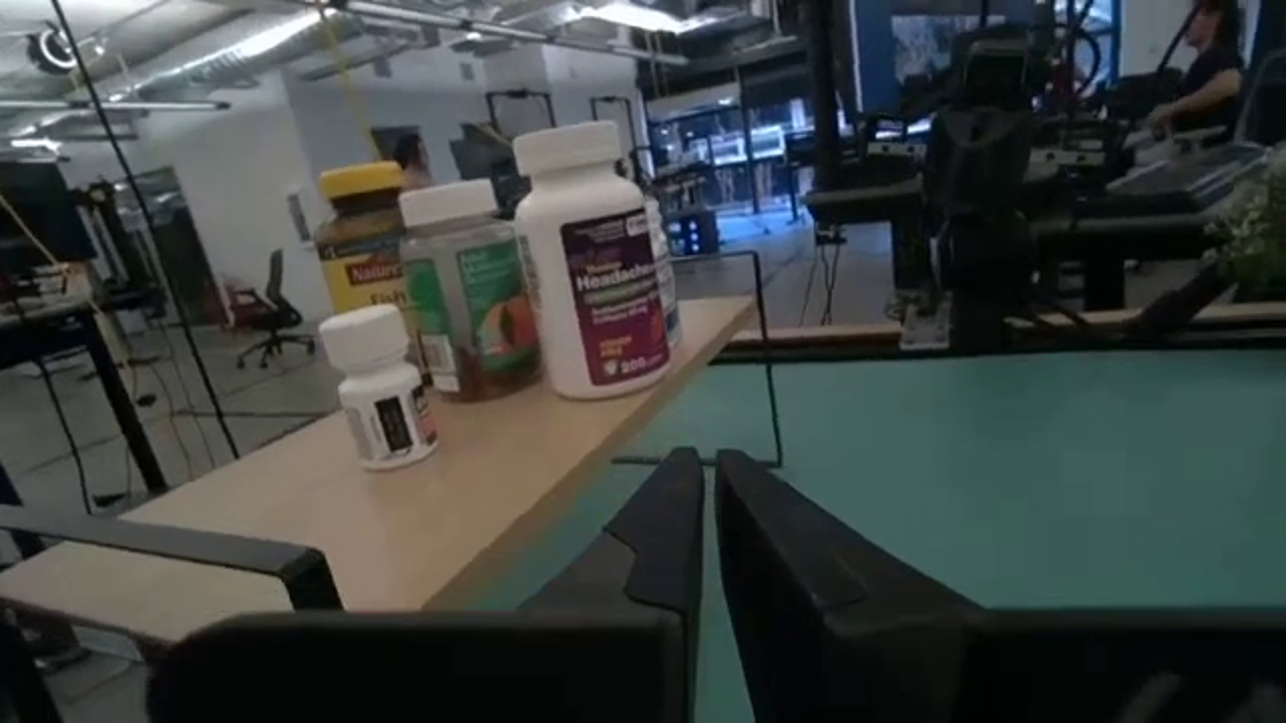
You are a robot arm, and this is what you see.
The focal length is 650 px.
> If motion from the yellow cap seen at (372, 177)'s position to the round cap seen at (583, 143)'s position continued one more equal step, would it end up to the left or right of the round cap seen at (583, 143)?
Right
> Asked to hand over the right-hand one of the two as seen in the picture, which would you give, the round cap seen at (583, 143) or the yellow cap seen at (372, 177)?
The round cap
